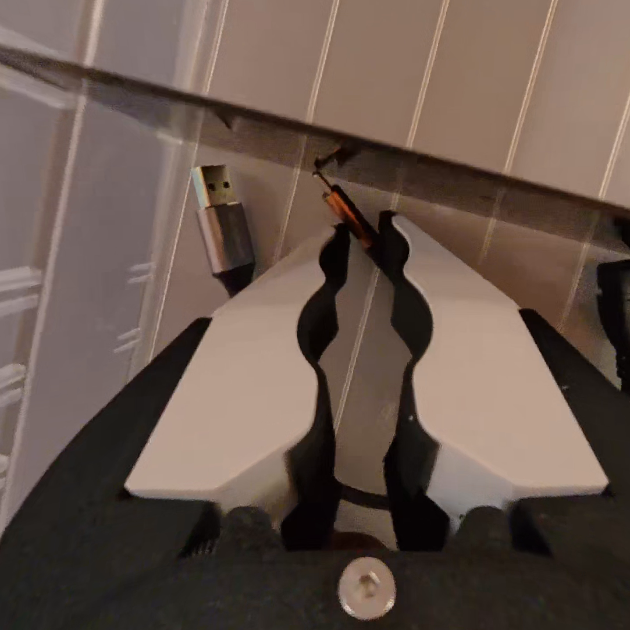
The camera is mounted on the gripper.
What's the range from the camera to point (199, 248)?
16.5 centimeters
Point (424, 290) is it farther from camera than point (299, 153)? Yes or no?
No
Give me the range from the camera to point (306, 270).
10.9 centimeters
